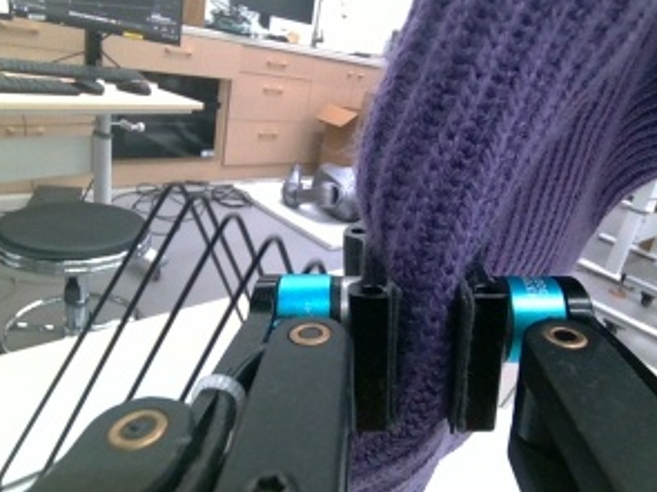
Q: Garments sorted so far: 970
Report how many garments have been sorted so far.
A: 970 garments
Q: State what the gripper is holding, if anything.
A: It is pinching a purple knitted piece of fabric between its fingers.
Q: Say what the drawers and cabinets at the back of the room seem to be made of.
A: They seem to be made of light wood or a wood-look laminate.
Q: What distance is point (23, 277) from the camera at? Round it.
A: 1.7 m.
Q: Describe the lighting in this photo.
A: The scene is brightly lit, with the white surfaces looking washed out.
